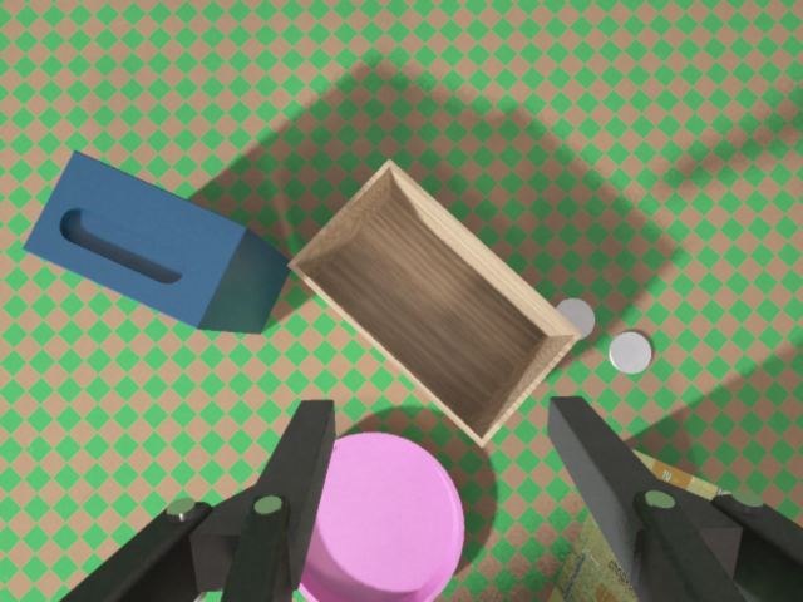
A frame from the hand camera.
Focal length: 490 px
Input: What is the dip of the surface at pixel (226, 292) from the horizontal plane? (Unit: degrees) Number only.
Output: 90
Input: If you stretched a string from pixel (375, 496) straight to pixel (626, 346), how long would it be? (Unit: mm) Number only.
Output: 140
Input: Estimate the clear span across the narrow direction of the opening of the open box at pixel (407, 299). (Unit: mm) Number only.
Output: 56
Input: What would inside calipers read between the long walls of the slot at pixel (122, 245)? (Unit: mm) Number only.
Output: 12
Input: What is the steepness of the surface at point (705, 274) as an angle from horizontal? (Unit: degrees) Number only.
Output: 0
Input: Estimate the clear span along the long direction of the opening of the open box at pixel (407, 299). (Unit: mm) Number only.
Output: 101
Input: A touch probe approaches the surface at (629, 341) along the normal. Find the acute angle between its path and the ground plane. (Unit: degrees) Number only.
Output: 90
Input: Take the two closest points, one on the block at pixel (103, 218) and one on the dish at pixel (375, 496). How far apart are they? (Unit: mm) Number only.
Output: 61
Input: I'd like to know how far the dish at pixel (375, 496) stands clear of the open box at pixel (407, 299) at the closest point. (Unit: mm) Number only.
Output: 19
